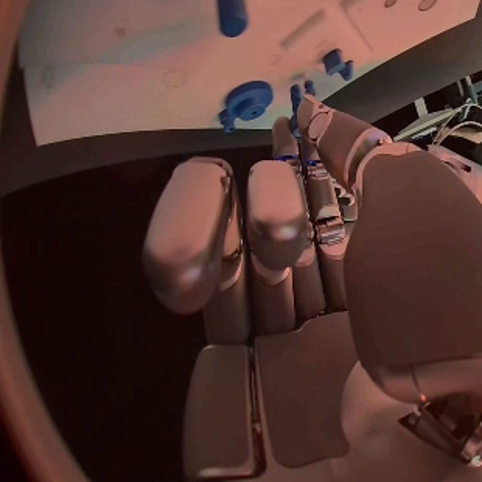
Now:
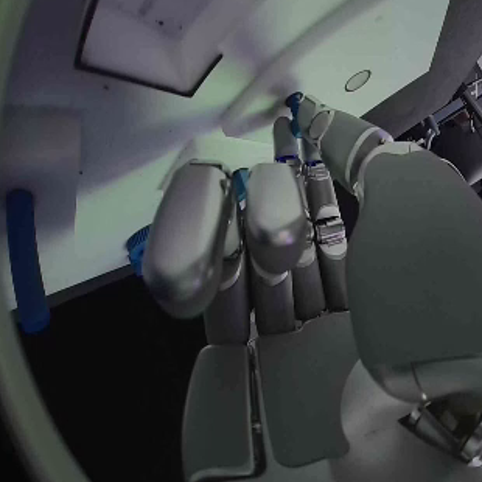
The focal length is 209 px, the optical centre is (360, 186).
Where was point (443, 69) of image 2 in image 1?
out of view
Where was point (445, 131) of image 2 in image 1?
out of view
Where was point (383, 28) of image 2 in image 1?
out of view
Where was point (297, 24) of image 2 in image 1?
out of view
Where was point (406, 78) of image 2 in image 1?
[457, 19]
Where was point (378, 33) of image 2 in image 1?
out of view
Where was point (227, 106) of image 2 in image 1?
out of view
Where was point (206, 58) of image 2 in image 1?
out of view
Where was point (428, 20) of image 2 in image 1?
out of view
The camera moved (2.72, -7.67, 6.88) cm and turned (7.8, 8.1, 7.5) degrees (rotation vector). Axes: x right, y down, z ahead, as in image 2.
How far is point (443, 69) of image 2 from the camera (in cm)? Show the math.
In image 1: out of view, so can't triangulate
Depth ≈ 27.1 cm
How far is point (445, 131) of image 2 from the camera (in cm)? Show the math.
In image 1: out of view, so can't triangulate
Depth ≈ 148.6 cm
